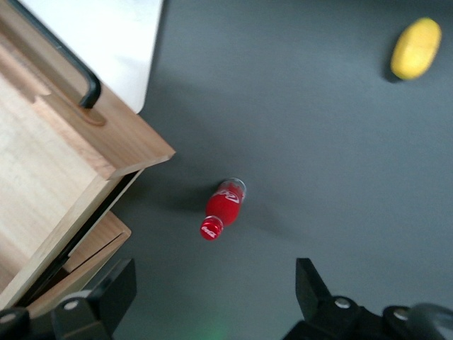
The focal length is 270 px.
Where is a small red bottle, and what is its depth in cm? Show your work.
Location: (224, 203)
Opposite edges: (207, 203), (237, 215)
Span in pixels = sqrt((237 - 207)^2 + (215 - 203)^2) = 32 px
True span ≈ 5.1 cm
Distance = focal length * true span / span in pixels = 270 * 5.1 / 32 = 43.0 cm
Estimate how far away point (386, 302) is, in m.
0.547
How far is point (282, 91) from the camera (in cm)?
48.9
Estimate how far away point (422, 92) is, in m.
0.455
